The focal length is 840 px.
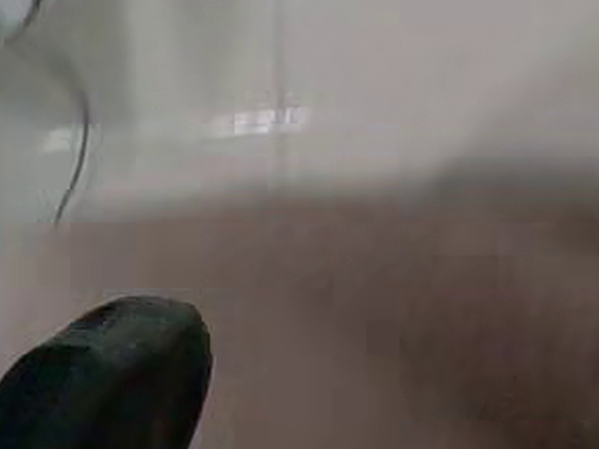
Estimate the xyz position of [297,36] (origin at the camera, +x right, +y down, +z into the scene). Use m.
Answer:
(0.000, -0.178, 0.812)

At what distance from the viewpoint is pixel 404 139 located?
2.306ft

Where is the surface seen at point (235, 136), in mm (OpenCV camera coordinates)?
(-67, -94, 935)

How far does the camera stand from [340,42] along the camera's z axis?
76.0 centimetres

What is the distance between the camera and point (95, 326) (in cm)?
9.0

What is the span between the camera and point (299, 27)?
80.7cm

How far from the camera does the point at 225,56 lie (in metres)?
0.923

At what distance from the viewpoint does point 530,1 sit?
563 millimetres

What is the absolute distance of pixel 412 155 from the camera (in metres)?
0.697

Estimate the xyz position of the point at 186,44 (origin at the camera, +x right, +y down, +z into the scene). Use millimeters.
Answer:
(-125, -204, 990)

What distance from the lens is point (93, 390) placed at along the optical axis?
7.5 centimetres

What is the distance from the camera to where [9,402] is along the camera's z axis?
73 mm
